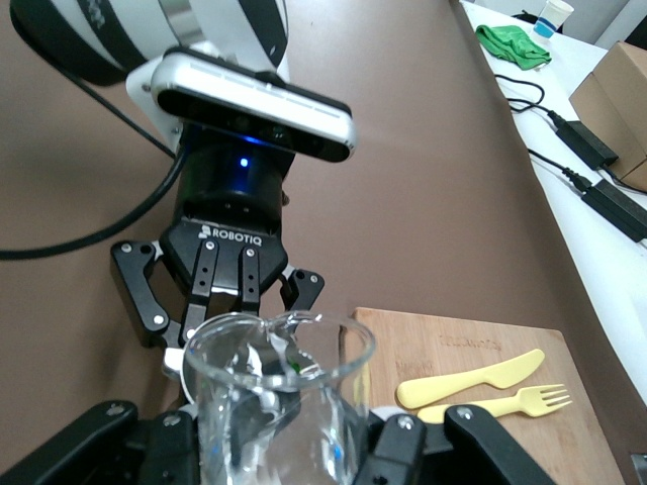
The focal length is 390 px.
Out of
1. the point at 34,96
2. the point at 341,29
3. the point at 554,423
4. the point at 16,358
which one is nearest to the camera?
the point at 16,358

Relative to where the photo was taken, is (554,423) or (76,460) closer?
(76,460)

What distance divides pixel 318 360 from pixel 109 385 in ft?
0.746

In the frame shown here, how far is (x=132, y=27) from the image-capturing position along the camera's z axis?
0.229m

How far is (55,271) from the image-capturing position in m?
0.328

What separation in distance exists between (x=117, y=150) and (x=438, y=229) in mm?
385

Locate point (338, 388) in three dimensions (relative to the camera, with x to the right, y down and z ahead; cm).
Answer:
(0.3, 4.0, 10.8)

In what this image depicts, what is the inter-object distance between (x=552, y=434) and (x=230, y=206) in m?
0.344

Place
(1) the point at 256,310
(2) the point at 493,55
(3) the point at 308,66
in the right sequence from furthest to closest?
(2) the point at 493,55 > (3) the point at 308,66 > (1) the point at 256,310

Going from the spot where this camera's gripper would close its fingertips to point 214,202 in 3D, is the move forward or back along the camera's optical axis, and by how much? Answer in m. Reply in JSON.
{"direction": "forward", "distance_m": 0.057}

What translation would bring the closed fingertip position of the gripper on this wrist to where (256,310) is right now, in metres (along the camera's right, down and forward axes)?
(-0.028, -0.023, 0.054)

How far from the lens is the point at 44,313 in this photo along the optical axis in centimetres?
30.7

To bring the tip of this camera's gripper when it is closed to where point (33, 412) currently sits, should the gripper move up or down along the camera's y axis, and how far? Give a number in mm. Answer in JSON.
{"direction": "down", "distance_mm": 57}

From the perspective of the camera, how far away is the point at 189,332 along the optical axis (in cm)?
19.2

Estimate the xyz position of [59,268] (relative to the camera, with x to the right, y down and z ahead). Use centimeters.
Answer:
(-22.8, 2.1, 33.1)

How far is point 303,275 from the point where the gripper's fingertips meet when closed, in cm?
9.3

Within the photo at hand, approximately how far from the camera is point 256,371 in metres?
0.133

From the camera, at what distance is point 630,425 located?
393mm

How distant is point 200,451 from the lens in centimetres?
9.7

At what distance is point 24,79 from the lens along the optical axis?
44.8cm

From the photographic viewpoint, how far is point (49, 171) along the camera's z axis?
384mm

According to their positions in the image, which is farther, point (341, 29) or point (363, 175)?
point (341, 29)

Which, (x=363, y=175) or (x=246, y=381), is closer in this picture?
(x=246, y=381)

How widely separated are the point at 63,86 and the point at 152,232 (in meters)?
0.241

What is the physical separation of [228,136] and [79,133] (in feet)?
0.954

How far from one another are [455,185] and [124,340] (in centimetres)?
45.5

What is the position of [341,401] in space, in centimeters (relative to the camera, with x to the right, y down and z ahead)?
(0.4, 4.3, 10.7)
